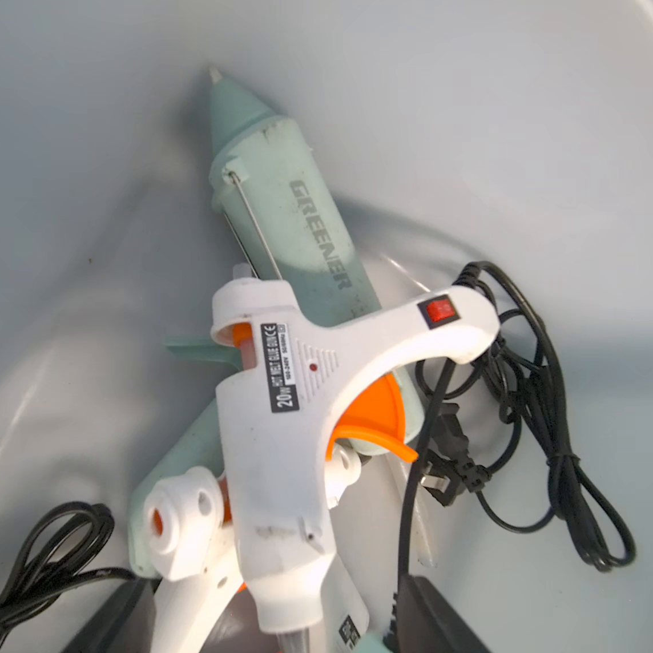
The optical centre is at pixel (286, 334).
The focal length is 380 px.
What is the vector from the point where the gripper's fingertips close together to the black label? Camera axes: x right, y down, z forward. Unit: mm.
(0, -49, 35)
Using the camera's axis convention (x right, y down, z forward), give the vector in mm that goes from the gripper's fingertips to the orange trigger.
(33, -33, 46)
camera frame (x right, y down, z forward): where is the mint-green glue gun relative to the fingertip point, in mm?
(4, -101, 50)
